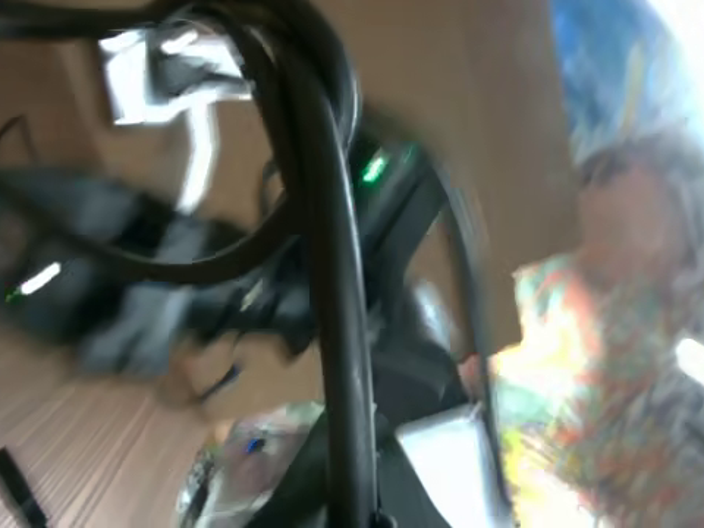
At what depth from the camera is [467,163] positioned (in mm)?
792

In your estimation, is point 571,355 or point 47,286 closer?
point 47,286

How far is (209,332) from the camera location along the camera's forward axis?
0.21 m

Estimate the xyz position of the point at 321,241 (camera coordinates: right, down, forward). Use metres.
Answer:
(-0.004, -0.003, 0.066)

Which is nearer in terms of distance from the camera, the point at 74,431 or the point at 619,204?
the point at 74,431

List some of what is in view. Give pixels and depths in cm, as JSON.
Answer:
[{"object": "green light", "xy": [379, 165], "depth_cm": 20.4}]

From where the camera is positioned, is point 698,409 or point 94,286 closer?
point 94,286

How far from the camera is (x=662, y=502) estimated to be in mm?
2306

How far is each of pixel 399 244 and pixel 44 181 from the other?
0.14 m

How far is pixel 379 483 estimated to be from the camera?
6.4 cm

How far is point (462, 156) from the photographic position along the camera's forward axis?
78.8 cm

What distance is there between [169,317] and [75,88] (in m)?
0.77

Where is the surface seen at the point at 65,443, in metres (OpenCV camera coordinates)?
(-0.341, 0.214, 0.564)

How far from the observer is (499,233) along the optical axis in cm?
83.4

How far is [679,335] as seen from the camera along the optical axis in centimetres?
210.6

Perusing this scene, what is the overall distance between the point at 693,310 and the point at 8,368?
2445 mm

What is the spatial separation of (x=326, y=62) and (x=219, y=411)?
38.31 inches

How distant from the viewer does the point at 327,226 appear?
66 millimetres
